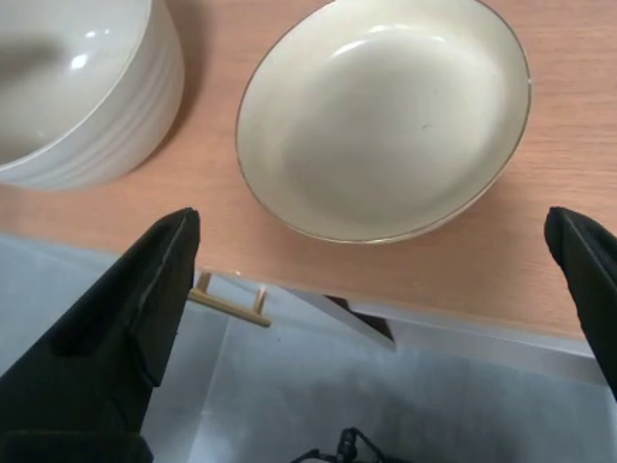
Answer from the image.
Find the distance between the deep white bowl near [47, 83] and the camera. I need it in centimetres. 33.2 centimetres.
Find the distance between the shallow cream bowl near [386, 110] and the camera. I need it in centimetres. 26.6 centimetres.
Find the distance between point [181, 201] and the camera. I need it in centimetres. 29.0 centimetres.
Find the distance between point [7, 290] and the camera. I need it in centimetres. 59.8 centimetres.
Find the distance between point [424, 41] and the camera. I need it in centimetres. 26.5 centimetres.
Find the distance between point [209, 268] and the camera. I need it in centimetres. 26.1 centimetres.
